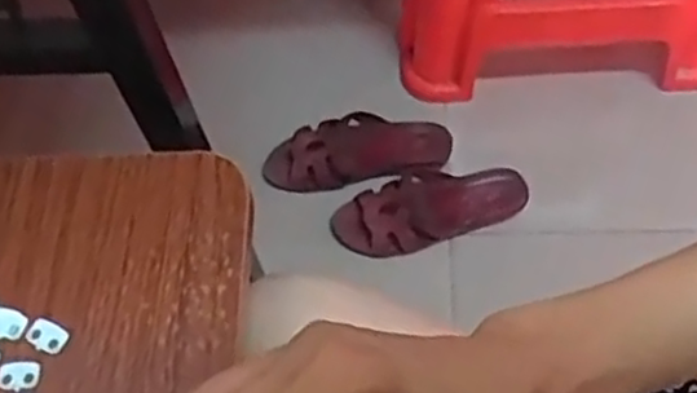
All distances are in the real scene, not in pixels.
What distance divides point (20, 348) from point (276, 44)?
719 millimetres

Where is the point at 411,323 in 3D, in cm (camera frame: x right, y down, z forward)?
(3.8, 7.7, 51.9)

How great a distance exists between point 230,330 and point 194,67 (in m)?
0.690

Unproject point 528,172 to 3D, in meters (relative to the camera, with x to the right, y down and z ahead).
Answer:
(0.243, -0.032, 1.164)

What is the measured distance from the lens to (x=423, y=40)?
1.074 meters

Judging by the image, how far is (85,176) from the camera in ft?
1.460

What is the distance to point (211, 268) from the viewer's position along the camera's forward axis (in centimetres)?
42.2

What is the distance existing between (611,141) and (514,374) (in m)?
0.942

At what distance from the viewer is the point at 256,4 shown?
4.809 feet

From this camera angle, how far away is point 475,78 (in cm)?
106.9

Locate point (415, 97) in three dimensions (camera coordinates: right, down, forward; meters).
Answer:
(0.084, -0.122, 1.077)

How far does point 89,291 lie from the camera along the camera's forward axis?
0.417 meters

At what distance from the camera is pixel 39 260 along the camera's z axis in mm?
426

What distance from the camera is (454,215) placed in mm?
976

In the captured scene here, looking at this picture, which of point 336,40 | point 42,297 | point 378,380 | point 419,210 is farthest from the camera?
point 336,40

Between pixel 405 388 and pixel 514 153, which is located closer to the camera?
pixel 405 388

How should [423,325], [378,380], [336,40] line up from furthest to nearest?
[336,40]
[423,325]
[378,380]

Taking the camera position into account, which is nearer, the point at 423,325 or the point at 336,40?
the point at 423,325

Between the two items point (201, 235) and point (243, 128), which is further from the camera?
point (243, 128)

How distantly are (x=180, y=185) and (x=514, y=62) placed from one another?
704mm

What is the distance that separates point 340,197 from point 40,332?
24.49 inches

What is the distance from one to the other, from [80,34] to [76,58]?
1.8cm
